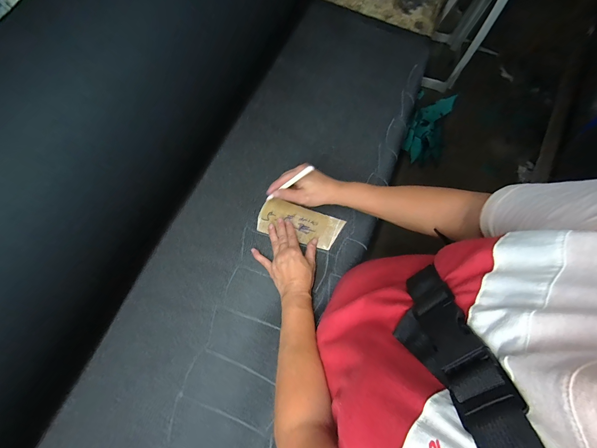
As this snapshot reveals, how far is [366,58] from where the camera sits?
625mm

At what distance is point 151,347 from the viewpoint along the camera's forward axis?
456 millimetres

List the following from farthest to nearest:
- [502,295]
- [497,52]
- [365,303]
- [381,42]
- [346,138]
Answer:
[497,52] → [381,42] → [346,138] → [365,303] → [502,295]

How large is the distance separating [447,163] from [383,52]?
3.041 ft

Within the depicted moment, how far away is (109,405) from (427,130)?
1.51 m

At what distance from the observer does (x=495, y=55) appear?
1540 mm

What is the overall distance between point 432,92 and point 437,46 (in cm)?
33.5

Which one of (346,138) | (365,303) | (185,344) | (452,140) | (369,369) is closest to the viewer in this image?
(369,369)

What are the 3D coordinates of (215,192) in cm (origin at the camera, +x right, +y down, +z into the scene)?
(-16.2, -6.1, 52.2)

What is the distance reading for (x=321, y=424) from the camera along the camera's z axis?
0.30m

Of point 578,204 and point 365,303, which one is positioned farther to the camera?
point 365,303

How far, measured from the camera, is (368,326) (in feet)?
0.95

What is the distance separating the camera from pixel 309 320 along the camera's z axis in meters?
0.40

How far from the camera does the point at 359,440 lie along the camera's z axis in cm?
21.1

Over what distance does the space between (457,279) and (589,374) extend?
113 mm

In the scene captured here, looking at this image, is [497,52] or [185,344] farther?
[497,52]

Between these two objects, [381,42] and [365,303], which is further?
[381,42]

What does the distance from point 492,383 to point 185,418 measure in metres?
0.45

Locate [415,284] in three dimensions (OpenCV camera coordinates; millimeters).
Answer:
(125, 65, 286)

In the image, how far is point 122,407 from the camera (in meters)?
0.43

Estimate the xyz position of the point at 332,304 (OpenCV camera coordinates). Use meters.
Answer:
(0.050, 0.117, 0.391)

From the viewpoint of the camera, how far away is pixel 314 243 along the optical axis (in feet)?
1.64

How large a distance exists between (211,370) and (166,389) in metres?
0.08
